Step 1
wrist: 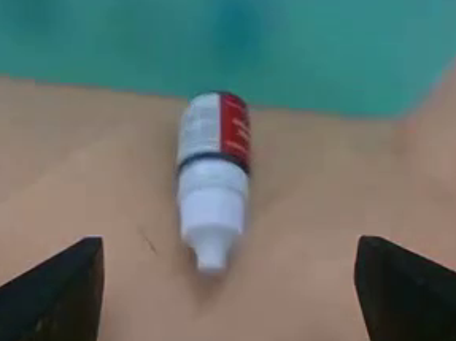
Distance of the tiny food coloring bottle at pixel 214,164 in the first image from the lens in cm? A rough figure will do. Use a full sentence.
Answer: By my estimate, the tiny food coloring bottle at pixel 214,164 in the first image is 12 cm from the camera.
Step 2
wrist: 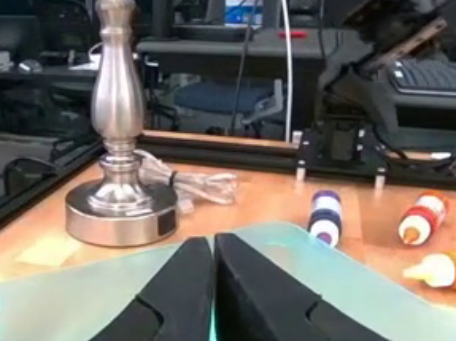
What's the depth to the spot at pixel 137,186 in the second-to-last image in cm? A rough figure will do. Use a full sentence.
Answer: The camera sees the spot at pixel 137,186 in the second-to-last image at a depth of 14 cm.
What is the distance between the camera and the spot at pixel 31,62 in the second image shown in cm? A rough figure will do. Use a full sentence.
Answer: Measured from the camera, the spot at pixel 31,62 in the second image shown is 215 cm away.
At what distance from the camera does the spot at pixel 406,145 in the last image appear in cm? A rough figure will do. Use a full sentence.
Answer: The distance from the camera to the spot at pixel 406,145 in the last image comes out to 87 cm.
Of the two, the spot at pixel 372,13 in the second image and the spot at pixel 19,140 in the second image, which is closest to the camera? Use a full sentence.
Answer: From the camera's viewpoint, the closer of the spot at pixel 372,13 in the second image and the spot at pixel 19,140 in the second image is the spot at pixel 372,13 in the second image.
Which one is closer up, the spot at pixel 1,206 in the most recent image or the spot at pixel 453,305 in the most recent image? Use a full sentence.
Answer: From the camera's viewpoint, the closer of the spot at pixel 1,206 in the most recent image and the spot at pixel 453,305 in the most recent image is the spot at pixel 453,305 in the most recent image.
